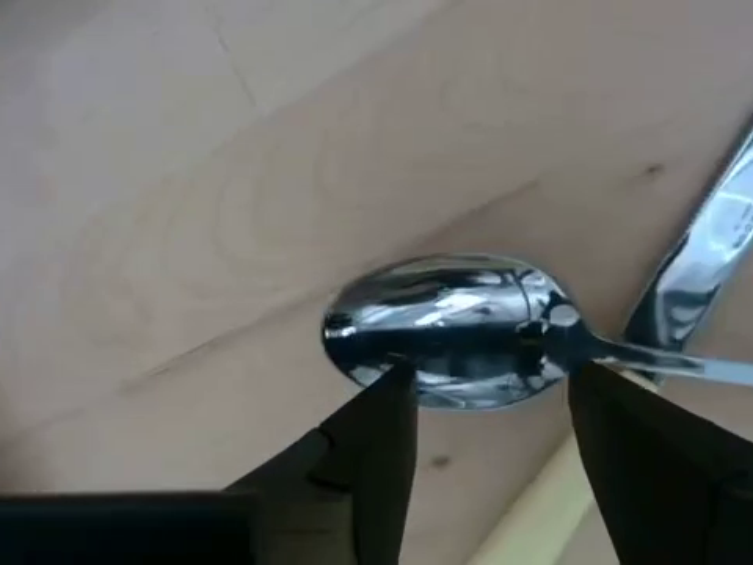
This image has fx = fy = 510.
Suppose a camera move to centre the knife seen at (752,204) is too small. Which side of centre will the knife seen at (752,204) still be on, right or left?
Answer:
right
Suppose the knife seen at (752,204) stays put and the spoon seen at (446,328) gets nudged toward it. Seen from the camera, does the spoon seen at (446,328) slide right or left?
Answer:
right
